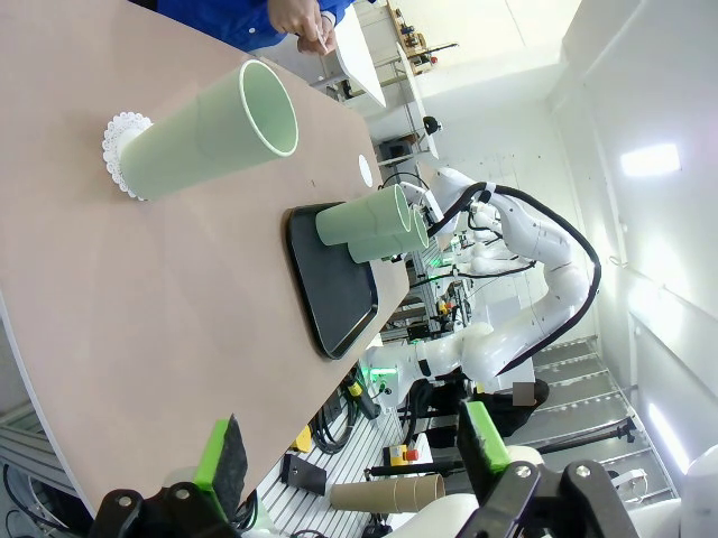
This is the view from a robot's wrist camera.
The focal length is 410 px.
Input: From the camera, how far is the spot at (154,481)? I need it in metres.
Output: About 0.294 metres.
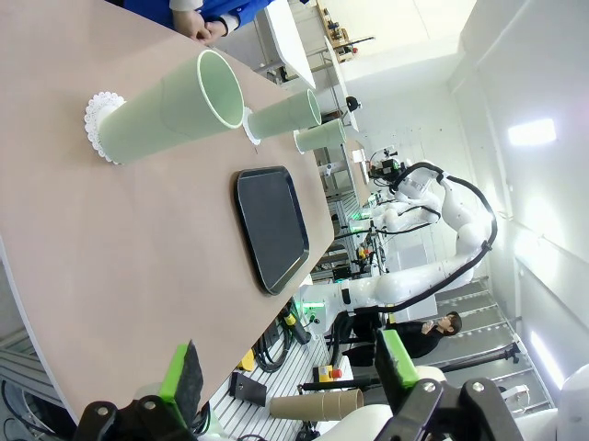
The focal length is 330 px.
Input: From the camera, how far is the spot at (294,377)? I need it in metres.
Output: About 1.025 metres.
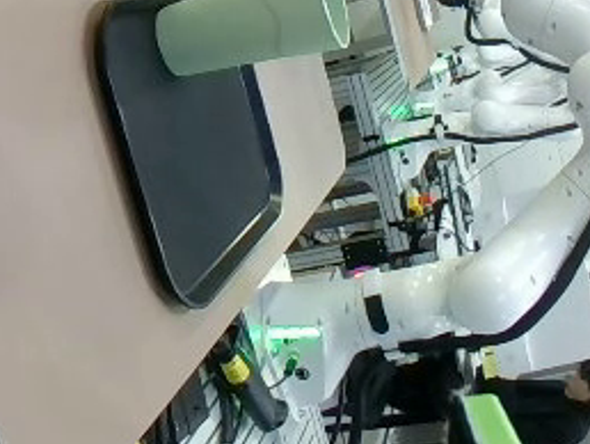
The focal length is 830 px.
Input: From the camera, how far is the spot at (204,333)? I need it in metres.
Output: About 0.706 metres.
